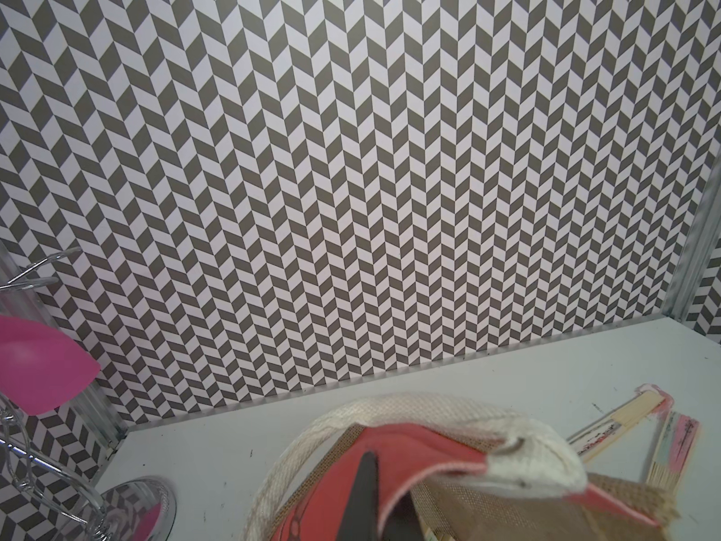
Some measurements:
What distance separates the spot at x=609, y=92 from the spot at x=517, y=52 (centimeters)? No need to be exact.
~17 cm
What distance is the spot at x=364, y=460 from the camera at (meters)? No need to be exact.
~0.08 m
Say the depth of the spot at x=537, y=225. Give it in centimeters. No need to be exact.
~53 cm
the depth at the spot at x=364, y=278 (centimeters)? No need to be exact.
~52 cm
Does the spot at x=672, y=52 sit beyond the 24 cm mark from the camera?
Yes
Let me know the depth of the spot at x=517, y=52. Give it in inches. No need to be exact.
~17 in
